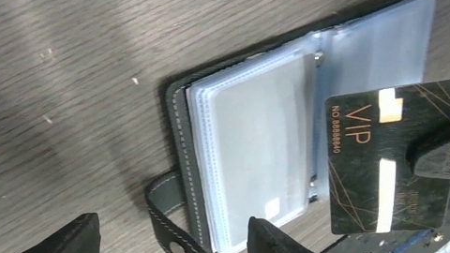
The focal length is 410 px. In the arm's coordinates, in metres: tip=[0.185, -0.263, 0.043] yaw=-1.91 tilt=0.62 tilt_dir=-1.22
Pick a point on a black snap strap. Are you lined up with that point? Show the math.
Black snap strap: at (180, 245)
Where the gripper would land if it went straight down: (160, 212)
Error right in the picture ~ 0.004 m
Error up in the picture ~ -0.010 m
Picture right, in the arm's axes = (cos(yaw), sin(yaw)) = (cos(-1.91), sin(-1.91)) = (-0.333, -0.943)
Picture up, in the arm's axes = (-sin(yaw), cos(yaw)) = (0.943, -0.333)
Move = error right * picture right + error up * picture up = 0.004 * (-0.333, -0.943) + (-0.010) * (0.943, -0.333) = (-0.011, 0.000) m
Goal = tip + move = (0.185, -0.263) + (-0.011, 0.000) = (0.174, -0.263) m
Length of the move = sqrt((-0.011)**2 + 0.000**2) = 0.011 m
Lined up (within 0.02 m)? 0.011 < 0.02, so yes
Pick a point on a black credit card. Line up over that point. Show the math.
Black credit card: at (384, 200)
Where the gripper would land if it went straight down: (160, 212)
Error right in the picture ~ 0.111 m
Error up in the picture ~ -0.016 m (measured parallel to the ground, though from here the point appears above the landing spot)
Picture right, in the arm's axes = (cos(yaw), sin(yaw)) = (cos(-1.91), sin(-1.91)) = (-0.333, -0.943)
Picture up, in the arm's axes = (-sin(yaw), cos(yaw)) = (0.943, -0.333)
Move = error right * picture right + error up * picture up = 0.111 * (-0.333, -0.943) + (-0.016) * (0.943, -0.333) = (-0.052, -0.099) m
Goal = tip + move = (0.185, -0.263) + (-0.052, -0.099) = (0.133, -0.362) m
Length of the move = sqrt((-0.052)**2 + (-0.099)**2) = 0.112 m
Lined up before moving (within 0.02 m)? 0.112 >= 0.02, so no
